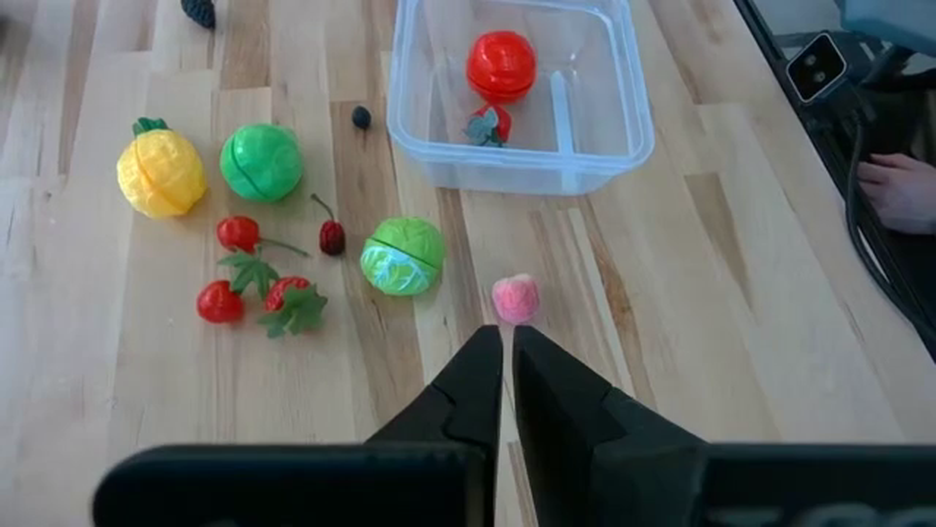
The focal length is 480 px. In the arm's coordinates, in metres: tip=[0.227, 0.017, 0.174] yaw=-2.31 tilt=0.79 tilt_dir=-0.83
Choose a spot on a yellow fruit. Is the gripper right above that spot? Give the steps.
Yellow fruit: pixel (161, 170)
Where the gripper would land: (459, 437)
Gap right in the image: about -0.189 m
Gap up in the image: about 0.147 m
Image right, in the arm's axes = (cos(yaw), sin(yaw)) = (cos(-2.31), sin(-2.31)) = (-0.674, -0.739)
Image up, in the arm's axes = (-sin(yaw), cos(yaw)) = (0.739, -0.674)
Move = gap right * image right + gap up * image up = -0.189 * (-0.674, -0.739) + 0.147 * (0.739, -0.674) = (0.236, 0.041) m
Goal = tip + move = (0.227, 0.017) + (0.236, 0.041) = (0.463, 0.058) m
Length of the move = sqrt(0.236^2 + 0.041^2) = 0.240 m
Lined up (within 0.02 m)? 0.240 >= 0.02, so no
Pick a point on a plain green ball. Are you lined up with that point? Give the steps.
Plain green ball: pixel (262, 161)
Where the gripper would land: (459, 437)
Gap right in the image: about -0.131 m
Gap up in the image: about 0.160 m
Image right, in the arm's axes = (cos(yaw), sin(yaw)) = (cos(-2.31), sin(-2.31)) = (-0.674, -0.739)
Image up, in the arm's axes = (-sin(yaw), cos(yaw)) = (0.739, -0.674)
Move = gap right * image right + gap up * image up = -0.131 * (-0.674, -0.739) + 0.160 * (0.739, -0.674) = (0.207, -0.011) m
Goal = tip + move = (0.227, 0.017) + (0.207, -0.011) = (0.434, 0.006) m
Length of the move = sqrt(0.207^2 + (-0.011)^2) = 0.207 m
Lined up (within 0.02 m)? 0.207 >= 0.02, so no
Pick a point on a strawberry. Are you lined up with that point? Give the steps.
Strawberry: pixel (490, 125)
Where the gripper would land: (459, 437)
Gap right in the image: about 0.019 m
Gap up in the image: about 0.217 m
Image right, in the arm's axes = (cos(yaw), sin(yaw)) = (cos(-2.31), sin(-2.31)) = (-0.674, -0.739)
Image up, in the arm's axes = (-sin(yaw), cos(yaw)) = (0.739, -0.674)
Move = gap right * image right + gap up * image up = 0.019 * (-0.674, -0.739) + 0.217 * (0.739, -0.674) = (0.148, -0.160) m
Goal = tip + move = (0.227, 0.017) + (0.148, -0.160) = (0.375, -0.143) m
Length of the move = sqrt(0.148^2 + (-0.160)^2) = 0.218 m
Lined up (within 0.02 m)? 0.218 >= 0.02, so no
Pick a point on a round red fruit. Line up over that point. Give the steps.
Round red fruit: pixel (499, 65)
Where the gripper would land: (459, 437)
Gap right in the image: about 0.023 m
Gap up in the image: about 0.261 m
Image right, in the arm's axes = (cos(yaw), sin(yaw)) = (cos(-2.31), sin(-2.31)) = (-0.674, -0.739)
Image up, in the arm's axes = (-sin(yaw), cos(yaw)) = (0.739, -0.674)
Move = gap right * image right + gap up * image up = 0.023 * (-0.674, -0.739) + 0.261 * (0.739, -0.674) = (0.177, -0.193) m
Goal = tip + move = (0.227, 0.017) + (0.177, -0.193) = (0.404, -0.176) m
Length of the move = sqrt(0.177^2 + (-0.193)^2) = 0.262 m
Already lined up (within 0.02 m)? 0.262 >= 0.02, so no
